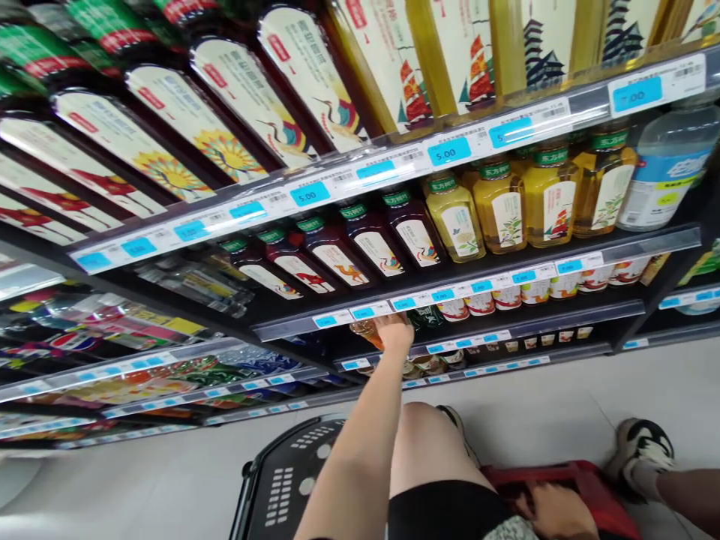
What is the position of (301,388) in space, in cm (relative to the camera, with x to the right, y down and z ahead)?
(-23.4, 66.7, 112.5)

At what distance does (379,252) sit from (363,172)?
19.6 centimetres

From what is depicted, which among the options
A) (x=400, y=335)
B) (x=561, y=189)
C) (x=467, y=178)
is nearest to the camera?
(x=561, y=189)

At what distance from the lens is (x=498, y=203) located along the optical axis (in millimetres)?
328

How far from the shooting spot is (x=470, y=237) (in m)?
0.385

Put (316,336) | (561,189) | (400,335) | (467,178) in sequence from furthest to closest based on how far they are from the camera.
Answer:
(316,336)
(400,335)
(467,178)
(561,189)

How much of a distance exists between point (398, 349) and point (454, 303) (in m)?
0.207

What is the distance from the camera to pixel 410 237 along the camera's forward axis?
1.302ft

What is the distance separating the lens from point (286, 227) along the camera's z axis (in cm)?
47.4

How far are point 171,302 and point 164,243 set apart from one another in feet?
0.718

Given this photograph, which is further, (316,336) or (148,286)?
(316,336)

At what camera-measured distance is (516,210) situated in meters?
0.330

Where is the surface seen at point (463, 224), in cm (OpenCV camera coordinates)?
(16.9, -10.1, 36.5)

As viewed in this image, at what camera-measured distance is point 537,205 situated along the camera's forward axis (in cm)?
31.6

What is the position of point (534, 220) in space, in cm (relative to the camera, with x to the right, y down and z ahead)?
(28.8, -11.2, 34.0)

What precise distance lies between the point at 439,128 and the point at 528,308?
24.33 inches

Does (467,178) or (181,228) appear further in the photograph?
(467,178)

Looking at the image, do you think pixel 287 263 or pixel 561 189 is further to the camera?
pixel 287 263

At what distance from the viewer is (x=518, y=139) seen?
20.2 centimetres

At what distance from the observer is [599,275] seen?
0.452 metres

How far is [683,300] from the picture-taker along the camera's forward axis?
40.7 cm

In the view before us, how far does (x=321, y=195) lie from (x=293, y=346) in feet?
1.875

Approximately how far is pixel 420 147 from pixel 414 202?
0.144m
